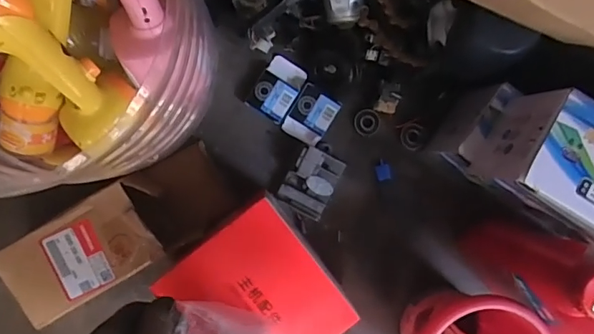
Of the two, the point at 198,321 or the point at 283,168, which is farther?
the point at 283,168

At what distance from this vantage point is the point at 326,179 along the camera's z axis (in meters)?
0.560

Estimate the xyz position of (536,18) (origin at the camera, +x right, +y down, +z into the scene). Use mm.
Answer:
(213, -132, 424)

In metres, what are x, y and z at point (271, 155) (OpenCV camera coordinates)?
(-0.031, -0.014, 0.576)

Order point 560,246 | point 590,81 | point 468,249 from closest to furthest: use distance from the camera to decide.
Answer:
point 590,81, point 560,246, point 468,249

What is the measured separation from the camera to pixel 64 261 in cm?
47.8

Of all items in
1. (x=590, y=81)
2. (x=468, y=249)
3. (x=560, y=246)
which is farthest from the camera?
(x=468, y=249)

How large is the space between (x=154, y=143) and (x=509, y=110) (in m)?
0.355

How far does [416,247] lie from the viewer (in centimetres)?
59.1

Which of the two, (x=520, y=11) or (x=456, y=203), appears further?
(x=456, y=203)

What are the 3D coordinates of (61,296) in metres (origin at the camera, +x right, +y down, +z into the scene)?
(-0.239, 0.131, 0.482)

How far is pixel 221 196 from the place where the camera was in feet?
1.858

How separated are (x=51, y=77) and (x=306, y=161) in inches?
10.70

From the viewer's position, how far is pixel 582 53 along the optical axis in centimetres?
43.5

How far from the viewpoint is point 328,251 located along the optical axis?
1.929 feet

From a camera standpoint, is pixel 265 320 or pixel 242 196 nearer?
pixel 265 320

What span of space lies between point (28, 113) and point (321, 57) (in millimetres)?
306

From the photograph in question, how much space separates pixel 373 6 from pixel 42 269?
1.440 feet

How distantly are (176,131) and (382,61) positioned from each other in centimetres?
25.1

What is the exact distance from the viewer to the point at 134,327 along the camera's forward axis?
362 mm

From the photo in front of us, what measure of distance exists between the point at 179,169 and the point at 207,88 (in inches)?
4.16

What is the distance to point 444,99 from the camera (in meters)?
0.565

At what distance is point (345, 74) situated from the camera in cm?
55.4
